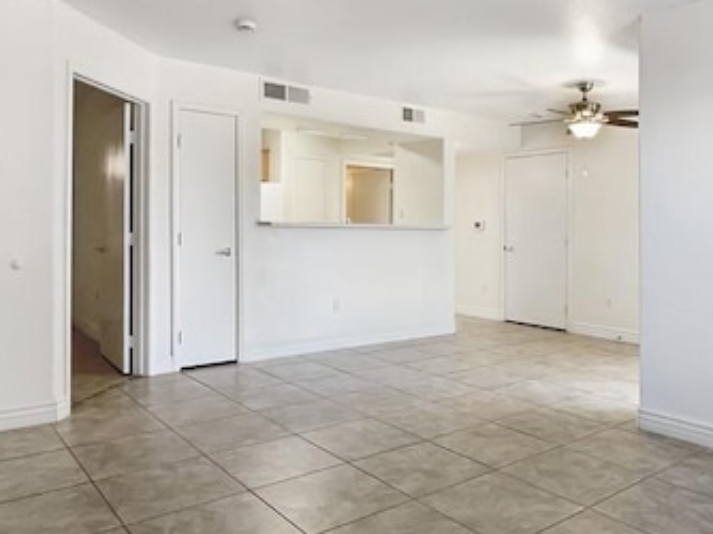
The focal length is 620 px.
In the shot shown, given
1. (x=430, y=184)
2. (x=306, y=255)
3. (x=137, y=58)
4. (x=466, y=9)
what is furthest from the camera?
(x=430, y=184)

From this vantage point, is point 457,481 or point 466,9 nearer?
point 457,481

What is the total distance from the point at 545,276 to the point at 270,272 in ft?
11.8

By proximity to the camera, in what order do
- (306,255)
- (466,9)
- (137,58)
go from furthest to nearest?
1. (306,255)
2. (137,58)
3. (466,9)

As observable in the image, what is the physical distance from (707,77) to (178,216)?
387cm

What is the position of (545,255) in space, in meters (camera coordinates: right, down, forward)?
(2.35, -0.13, 7.51)

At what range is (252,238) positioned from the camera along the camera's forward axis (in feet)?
18.4

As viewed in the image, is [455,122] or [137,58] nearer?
[137,58]

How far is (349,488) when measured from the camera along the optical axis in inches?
109

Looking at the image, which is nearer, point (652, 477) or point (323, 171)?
point (652, 477)

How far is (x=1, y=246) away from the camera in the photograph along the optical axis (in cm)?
366

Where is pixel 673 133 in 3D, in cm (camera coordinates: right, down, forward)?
(178, -74, 337)

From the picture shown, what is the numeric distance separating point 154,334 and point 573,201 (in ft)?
15.8

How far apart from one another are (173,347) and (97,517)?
8.78 feet

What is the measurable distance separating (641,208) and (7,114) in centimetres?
360

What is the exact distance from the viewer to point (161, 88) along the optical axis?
5079 millimetres

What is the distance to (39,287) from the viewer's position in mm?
3757

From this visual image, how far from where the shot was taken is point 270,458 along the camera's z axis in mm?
3187

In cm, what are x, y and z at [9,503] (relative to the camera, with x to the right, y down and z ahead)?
(-143, 99, 271)

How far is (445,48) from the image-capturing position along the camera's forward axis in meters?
4.46

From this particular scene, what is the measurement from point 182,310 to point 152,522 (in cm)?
289

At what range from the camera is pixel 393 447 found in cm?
330

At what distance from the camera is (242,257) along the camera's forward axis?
5.53 metres
